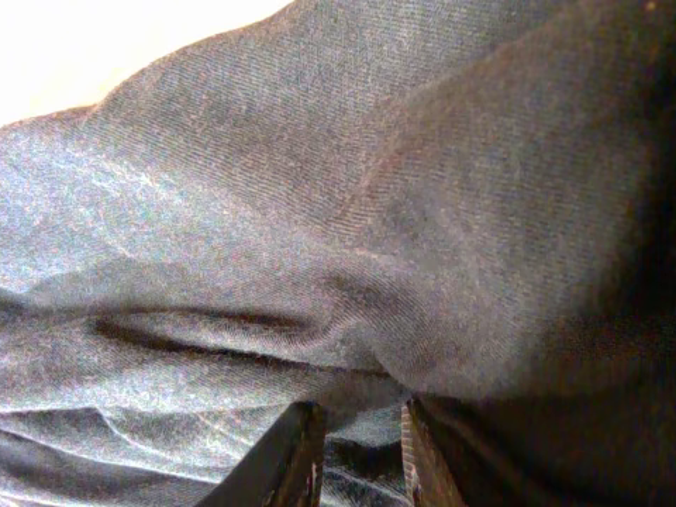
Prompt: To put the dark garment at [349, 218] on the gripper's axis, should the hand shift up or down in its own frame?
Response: Up.

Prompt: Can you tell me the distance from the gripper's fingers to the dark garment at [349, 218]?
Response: Approximately 4.3cm.

